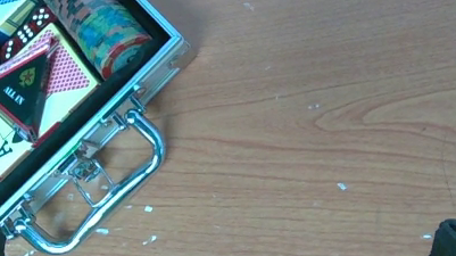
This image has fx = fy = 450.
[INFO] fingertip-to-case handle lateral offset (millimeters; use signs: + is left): 115
